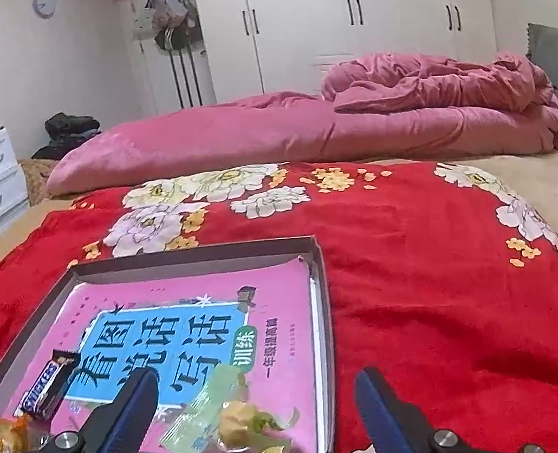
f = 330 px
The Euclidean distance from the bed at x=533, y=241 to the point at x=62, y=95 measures 282.1 centimetres.
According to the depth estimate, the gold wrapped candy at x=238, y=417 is 16.2 centimetres from the camera.
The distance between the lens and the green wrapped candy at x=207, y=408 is 19.9 centimetres.
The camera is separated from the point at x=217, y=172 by 63.2 centimetres.
